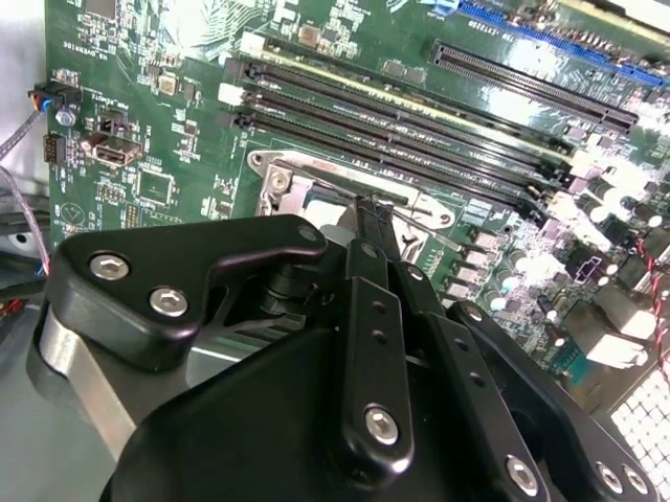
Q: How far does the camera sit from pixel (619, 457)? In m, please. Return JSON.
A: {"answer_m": 0.09}
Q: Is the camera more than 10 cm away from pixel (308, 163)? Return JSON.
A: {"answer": true}
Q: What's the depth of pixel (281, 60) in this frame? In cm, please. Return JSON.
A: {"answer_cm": 16}
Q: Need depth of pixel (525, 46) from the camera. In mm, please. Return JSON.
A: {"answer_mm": 164}
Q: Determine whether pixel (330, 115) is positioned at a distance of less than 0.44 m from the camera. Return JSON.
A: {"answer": true}
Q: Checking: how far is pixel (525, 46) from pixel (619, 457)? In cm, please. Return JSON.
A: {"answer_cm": 15}
